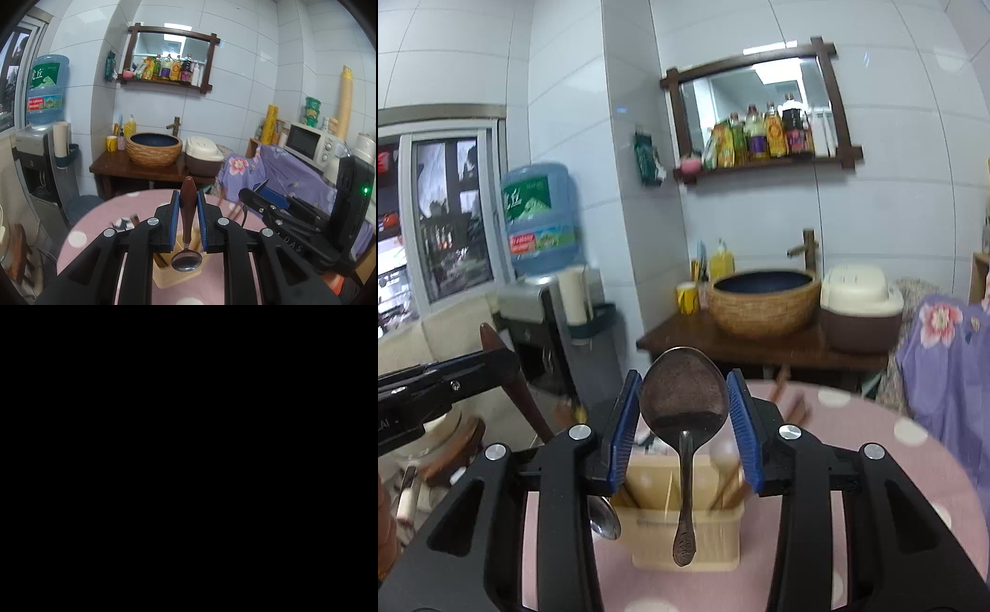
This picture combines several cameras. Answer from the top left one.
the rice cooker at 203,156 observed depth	79.1cm.
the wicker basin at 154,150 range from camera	79.2cm.
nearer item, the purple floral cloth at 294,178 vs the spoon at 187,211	The spoon.
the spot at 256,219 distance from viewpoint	54.9cm.
